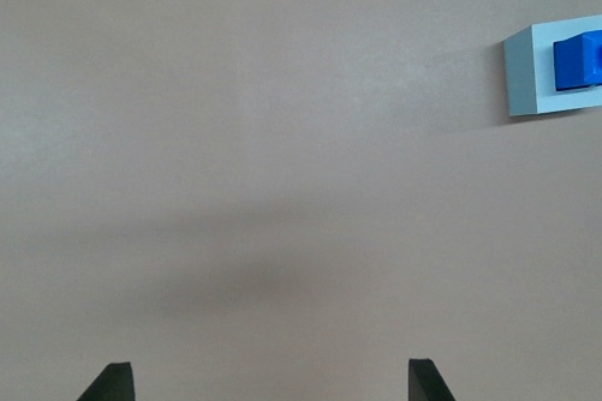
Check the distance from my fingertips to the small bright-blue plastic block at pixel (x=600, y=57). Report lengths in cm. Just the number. 42.2
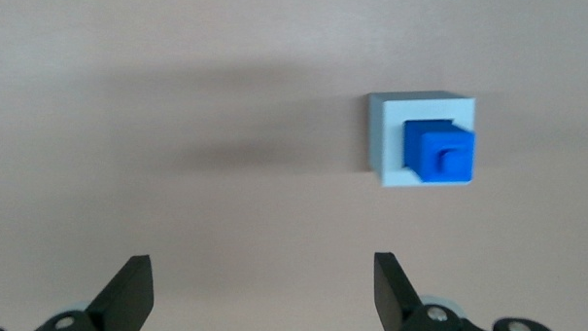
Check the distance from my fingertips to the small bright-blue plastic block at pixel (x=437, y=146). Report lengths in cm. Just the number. 22.4
